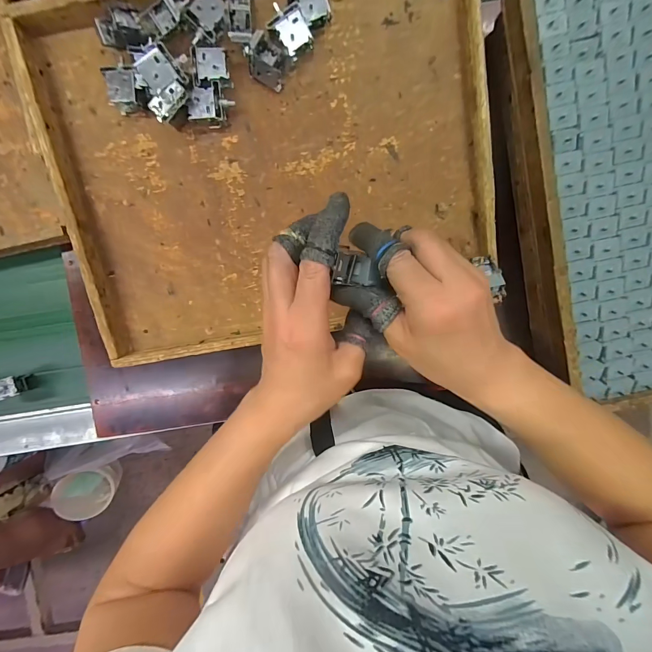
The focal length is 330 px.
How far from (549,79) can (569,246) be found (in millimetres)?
174

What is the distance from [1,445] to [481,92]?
754mm

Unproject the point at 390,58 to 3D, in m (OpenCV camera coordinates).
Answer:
(0.073, -0.301, 0.376)

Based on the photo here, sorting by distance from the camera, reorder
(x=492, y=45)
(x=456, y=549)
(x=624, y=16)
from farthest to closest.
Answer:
(x=492, y=45) > (x=624, y=16) > (x=456, y=549)

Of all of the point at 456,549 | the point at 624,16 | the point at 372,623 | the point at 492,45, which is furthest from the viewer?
the point at 492,45

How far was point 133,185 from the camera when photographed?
401 millimetres

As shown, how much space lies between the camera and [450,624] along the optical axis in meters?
0.155

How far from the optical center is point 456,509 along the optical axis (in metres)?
0.201

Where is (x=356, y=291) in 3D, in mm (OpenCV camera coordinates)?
(21, -25, 237)

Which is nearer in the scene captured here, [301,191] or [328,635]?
[328,635]

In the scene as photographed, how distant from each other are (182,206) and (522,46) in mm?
412

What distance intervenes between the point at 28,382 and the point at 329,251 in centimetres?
49.9

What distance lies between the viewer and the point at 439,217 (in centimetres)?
41.8

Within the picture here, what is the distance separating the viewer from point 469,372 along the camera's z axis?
23.6cm

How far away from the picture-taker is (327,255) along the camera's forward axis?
0.211 metres

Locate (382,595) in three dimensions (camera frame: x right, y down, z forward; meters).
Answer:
(0.027, 0.130, 0.161)

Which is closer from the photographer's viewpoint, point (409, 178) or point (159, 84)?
point (159, 84)

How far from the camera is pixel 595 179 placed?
1.185 feet

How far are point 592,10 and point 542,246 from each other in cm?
23.3

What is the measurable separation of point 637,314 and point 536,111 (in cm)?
25.3

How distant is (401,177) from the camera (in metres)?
0.408

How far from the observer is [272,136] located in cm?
39.3

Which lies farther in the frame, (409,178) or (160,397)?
(160,397)
